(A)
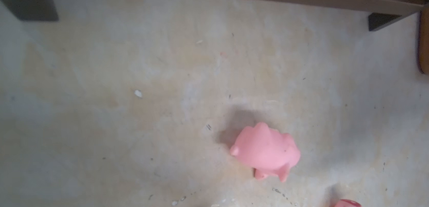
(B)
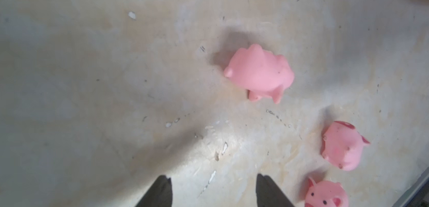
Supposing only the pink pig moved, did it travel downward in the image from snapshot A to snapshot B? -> no
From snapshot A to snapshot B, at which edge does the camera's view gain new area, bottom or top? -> bottom
